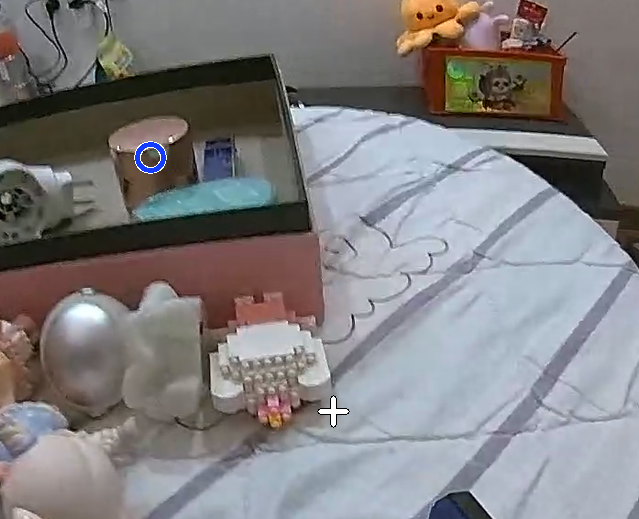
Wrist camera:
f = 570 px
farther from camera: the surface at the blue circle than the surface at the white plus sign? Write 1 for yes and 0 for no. 1
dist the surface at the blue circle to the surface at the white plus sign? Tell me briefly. They're about 170 mm apart.
